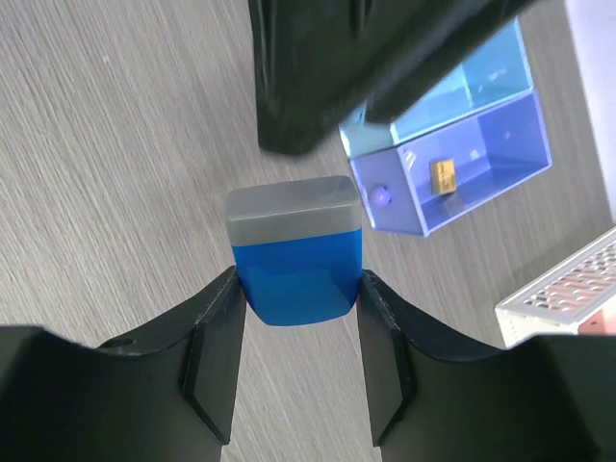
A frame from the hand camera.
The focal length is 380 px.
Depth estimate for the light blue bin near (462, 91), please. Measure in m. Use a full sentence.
In this image, the depth of the light blue bin near (462, 91) is roughly 0.397 m.

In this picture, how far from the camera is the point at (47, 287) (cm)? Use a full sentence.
The estimated depth of the point at (47, 287) from the camera is 26.7 cm.

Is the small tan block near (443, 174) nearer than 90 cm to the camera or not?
yes

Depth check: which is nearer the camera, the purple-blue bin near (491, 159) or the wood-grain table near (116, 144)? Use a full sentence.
Between the purple-blue bin near (491, 159) and the wood-grain table near (116, 144), the one that comes first in depth is the wood-grain table.

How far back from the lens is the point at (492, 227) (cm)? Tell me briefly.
The point at (492, 227) sits 42.4 cm from the camera.

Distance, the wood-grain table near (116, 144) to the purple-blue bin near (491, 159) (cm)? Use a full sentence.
Between the wood-grain table near (116, 144) and the purple-blue bin near (491, 159), the distance is 36.7 cm.

